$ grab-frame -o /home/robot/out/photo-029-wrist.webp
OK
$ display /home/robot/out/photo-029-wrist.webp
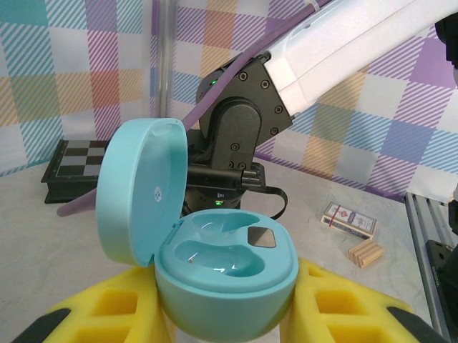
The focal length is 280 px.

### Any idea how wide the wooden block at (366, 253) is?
0.033 m

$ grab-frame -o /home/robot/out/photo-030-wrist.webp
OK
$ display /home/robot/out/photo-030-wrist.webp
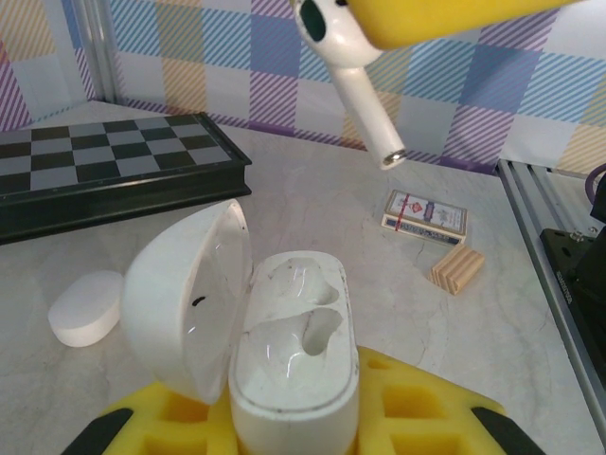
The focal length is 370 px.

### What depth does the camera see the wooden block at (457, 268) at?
0.349 m

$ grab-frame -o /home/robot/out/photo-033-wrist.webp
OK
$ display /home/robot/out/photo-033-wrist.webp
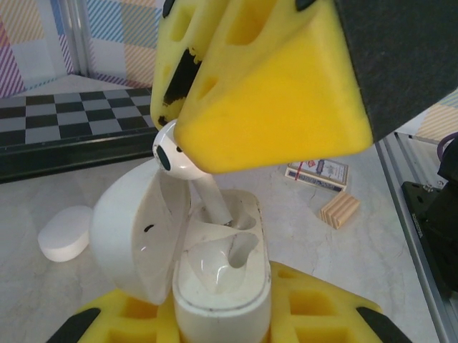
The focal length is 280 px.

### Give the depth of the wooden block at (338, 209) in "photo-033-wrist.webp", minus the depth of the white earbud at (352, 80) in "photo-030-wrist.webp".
0.298 m

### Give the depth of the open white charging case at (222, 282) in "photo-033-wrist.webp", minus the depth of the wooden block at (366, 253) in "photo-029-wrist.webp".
-0.378 m

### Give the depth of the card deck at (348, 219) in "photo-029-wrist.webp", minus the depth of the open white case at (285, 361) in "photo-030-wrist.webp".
0.446 m

